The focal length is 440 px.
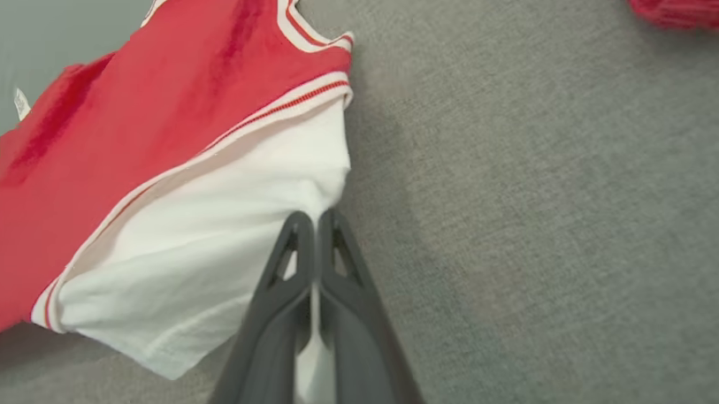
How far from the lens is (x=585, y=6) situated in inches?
7.19

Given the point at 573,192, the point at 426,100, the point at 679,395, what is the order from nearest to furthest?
the point at 679,395
the point at 573,192
the point at 426,100

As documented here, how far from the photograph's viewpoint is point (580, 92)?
169 mm

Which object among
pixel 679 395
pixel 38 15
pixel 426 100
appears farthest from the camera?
pixel 38 15

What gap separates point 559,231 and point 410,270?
0.051m

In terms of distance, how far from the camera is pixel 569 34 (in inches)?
7.11

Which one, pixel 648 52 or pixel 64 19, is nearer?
pixel 648 52

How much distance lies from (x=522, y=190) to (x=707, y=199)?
0.167 feet

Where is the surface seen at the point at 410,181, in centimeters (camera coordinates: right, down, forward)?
(2.0, -0.8, 18.1)

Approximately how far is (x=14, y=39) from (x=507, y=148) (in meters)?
0.721

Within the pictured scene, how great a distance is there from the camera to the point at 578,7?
0.184 metres

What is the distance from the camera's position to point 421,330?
157 millimetres

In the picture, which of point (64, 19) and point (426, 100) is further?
point (64, 19)

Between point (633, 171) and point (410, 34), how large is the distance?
0.114 meters

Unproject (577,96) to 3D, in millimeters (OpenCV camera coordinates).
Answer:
(79, -39, 169)

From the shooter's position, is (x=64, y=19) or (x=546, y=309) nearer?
(x=546, y=309)

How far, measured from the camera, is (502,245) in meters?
0.158

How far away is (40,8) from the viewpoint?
1.787 ft

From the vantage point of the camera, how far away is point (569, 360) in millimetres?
139

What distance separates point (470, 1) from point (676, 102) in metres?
0.097

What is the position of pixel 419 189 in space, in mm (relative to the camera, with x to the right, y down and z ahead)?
(23, -5, 178)

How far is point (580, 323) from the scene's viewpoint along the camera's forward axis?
14.1 cm

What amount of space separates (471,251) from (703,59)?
10.0cm
